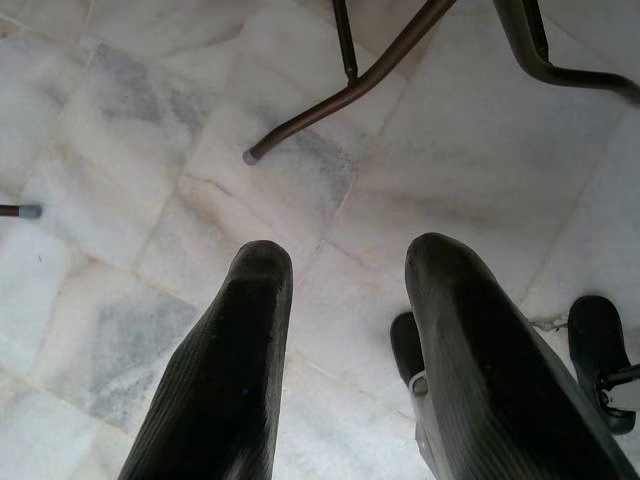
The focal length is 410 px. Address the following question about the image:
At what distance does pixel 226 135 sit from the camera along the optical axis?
2.390 feet

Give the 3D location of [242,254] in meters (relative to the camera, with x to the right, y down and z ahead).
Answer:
(-0.018, 0.003, 0.093)

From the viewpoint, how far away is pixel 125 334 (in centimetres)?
72.1

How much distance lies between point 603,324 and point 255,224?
1.822 feet

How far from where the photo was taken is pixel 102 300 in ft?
2.399

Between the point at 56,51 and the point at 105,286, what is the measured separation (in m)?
0.468

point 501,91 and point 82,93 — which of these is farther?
point 82,93

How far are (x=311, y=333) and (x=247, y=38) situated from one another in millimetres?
526

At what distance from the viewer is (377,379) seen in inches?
25.99

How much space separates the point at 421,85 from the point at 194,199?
0.429 meters

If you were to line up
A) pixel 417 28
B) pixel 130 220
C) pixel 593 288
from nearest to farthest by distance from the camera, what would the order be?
1. pixel 417 28
2. pixel 593 288
3. pixel 130 220

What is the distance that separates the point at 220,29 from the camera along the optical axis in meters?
0.749

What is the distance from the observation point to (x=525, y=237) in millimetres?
652

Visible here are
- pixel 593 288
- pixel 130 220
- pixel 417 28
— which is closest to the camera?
pixel 417 28

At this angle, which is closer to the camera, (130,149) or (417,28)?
(417,28)

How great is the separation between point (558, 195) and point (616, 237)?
0.341 ft

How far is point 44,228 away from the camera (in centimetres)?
76.1

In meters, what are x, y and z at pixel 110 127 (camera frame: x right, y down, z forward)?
(-0.391, -0.209, 0.764)

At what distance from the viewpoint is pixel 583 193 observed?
64.7 cm

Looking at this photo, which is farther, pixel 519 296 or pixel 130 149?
pixel 130 149

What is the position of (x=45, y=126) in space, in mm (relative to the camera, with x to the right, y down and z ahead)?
(-524, -216, 786)

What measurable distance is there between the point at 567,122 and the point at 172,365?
2.454 ft

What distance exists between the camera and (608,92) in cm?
65.2
